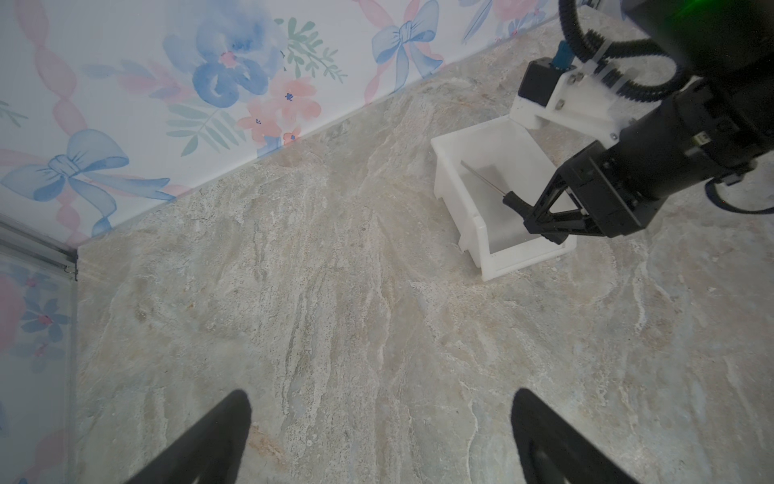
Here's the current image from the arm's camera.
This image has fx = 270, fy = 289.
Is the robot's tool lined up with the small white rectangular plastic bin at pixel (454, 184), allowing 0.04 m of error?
nope

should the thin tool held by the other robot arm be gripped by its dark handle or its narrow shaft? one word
handle

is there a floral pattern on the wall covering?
yes, there is

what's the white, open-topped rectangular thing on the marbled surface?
a plastic bin

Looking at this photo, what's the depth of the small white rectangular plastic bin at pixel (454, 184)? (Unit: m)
Approximately 0.324 m.

